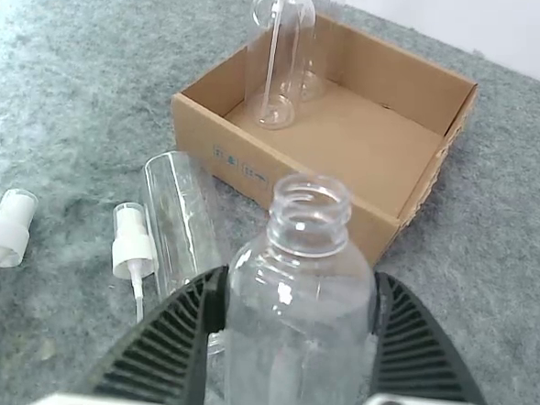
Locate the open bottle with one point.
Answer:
(301, 257)

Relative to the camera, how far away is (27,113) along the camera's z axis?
331mm

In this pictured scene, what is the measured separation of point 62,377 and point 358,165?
24.9 centimetres

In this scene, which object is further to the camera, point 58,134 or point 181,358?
point 58,134

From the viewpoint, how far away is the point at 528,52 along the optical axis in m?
0.438

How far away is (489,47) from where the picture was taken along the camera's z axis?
17.91 inches

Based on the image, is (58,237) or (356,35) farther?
(356,35)

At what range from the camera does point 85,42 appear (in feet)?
1.279

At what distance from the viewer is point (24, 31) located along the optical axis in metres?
0.387

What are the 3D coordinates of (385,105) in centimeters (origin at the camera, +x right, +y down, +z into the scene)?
(10.7, -8.9, 37.8)

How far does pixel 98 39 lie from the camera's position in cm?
39.5

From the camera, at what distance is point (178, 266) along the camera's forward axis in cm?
23.9

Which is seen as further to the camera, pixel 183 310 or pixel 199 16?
pixel 199 16

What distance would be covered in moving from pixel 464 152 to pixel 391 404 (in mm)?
328

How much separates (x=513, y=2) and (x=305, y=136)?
0.884 ft

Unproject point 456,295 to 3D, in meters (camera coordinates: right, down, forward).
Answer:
(0.125, 0.062, 0.273)

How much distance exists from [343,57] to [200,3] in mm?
183

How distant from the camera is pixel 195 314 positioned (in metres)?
0.108
